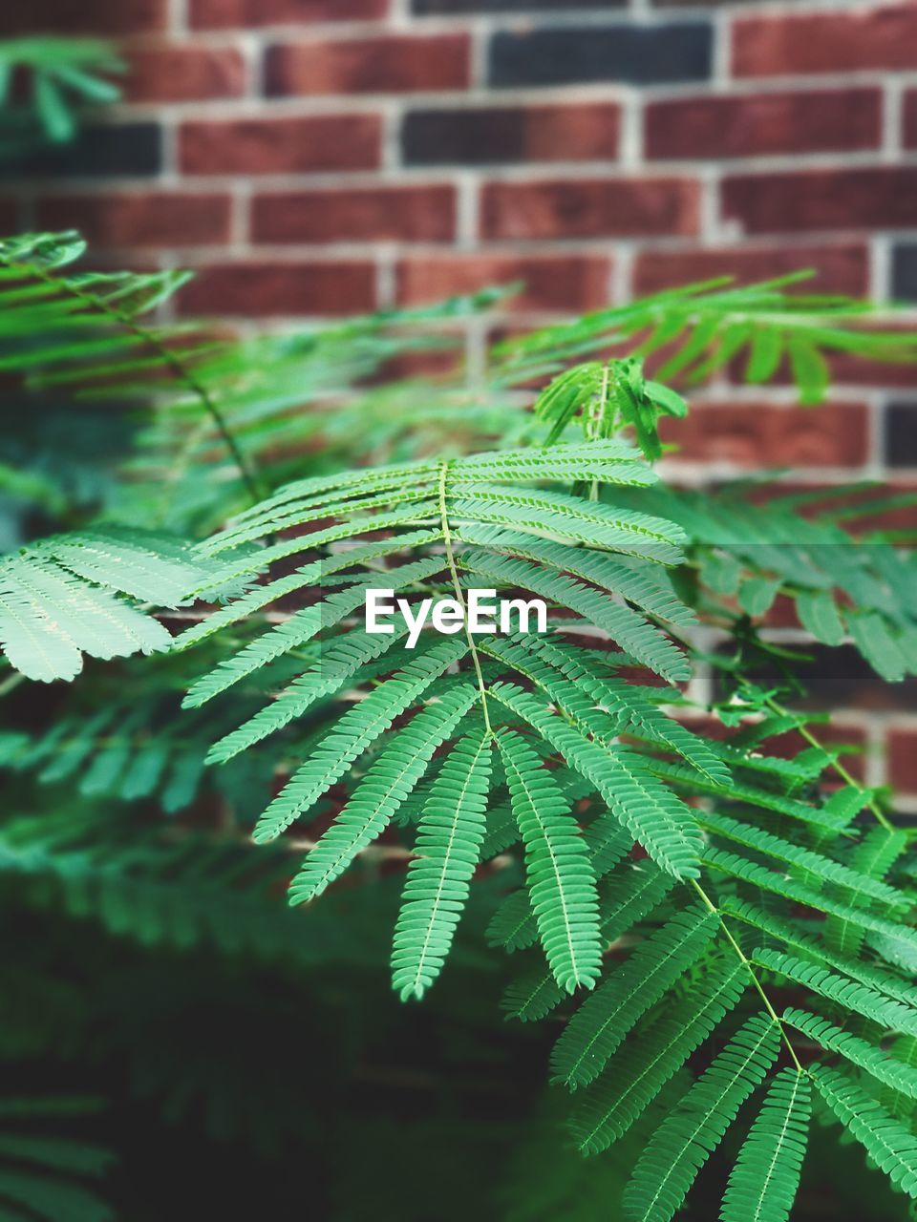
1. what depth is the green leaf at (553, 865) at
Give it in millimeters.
564 mm
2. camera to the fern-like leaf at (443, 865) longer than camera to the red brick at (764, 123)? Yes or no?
no
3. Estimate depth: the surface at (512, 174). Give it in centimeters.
143.9 cm
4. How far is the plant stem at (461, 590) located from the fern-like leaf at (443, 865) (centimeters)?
12.0 cm
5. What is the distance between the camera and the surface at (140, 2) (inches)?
59.8 in
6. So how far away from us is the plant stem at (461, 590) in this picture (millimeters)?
631 mm
